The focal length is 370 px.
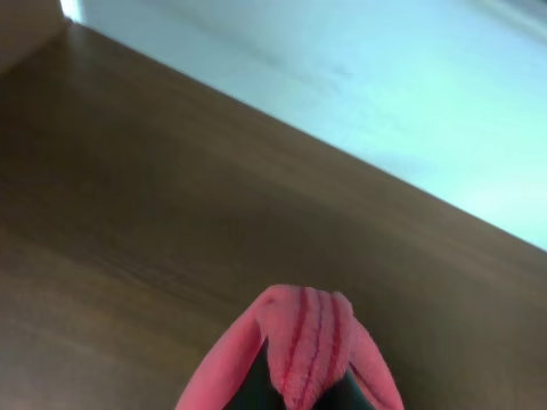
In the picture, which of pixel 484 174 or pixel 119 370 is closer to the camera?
pixel 119 370

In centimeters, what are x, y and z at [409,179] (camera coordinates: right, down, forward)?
(28.9, -5.4, 76.5)

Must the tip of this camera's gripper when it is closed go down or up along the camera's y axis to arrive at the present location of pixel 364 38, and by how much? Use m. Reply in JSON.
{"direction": "up", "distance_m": 0.296}

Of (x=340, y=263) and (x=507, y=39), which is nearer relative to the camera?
(x=507, y=39)

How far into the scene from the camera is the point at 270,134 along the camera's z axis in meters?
0.740

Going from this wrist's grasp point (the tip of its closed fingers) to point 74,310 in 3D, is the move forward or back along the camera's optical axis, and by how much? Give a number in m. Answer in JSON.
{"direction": "forward", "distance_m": 0.410}

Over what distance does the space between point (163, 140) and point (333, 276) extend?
0.380 meters

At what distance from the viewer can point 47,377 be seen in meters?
0.463

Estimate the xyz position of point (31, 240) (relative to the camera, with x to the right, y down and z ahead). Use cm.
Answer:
(-33.3, 5.0, 53.5)

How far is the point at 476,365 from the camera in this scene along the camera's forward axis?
2.004 feet

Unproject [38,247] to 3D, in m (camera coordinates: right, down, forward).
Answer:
(-0.322, 0.059, 0.532)

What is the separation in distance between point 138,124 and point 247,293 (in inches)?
13.97

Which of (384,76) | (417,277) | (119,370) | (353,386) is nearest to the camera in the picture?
(353,386)

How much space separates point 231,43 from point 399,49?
0.291m

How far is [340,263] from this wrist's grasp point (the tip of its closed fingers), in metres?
0.560

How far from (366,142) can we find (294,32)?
9.91 inches

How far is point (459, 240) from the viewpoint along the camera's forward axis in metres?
0.736

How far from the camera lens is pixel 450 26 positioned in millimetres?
509

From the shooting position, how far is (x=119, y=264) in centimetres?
54.8

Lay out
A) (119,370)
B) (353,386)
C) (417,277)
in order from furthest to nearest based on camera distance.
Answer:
1. (417,277)
2. (119,370)
3. (353,386)

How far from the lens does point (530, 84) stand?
1.730 ft

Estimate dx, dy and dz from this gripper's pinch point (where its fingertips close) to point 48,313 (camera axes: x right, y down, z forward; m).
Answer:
(-0.295, 0.106, 0.401)

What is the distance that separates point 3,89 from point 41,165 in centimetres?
16.4

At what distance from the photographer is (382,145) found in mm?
720

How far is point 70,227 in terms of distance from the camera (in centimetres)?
55.7

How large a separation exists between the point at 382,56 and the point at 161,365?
559 millimetres

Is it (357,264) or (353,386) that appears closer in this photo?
(353,386)
